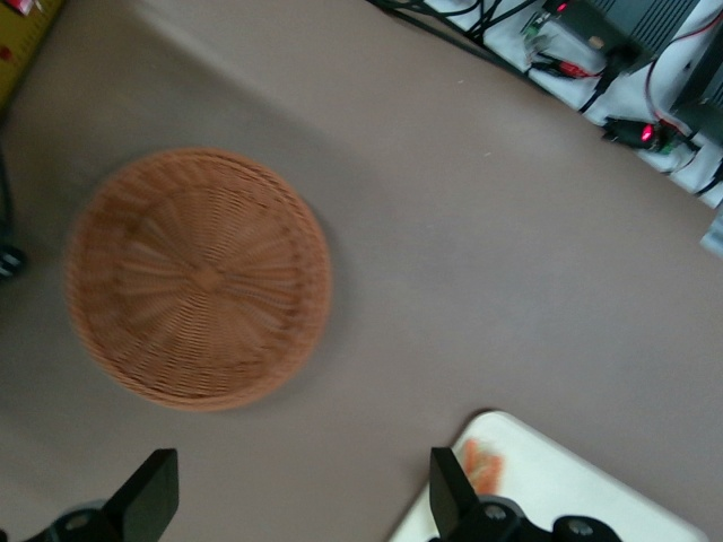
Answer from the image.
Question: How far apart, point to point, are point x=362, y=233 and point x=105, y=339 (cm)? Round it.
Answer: 32 cm.

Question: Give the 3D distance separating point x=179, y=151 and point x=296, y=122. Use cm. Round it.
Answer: 14 cm.

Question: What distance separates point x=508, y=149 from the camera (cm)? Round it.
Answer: 54 cm.

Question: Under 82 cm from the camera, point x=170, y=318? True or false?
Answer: True.

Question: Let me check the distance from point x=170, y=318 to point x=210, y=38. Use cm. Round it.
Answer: 34 cm.

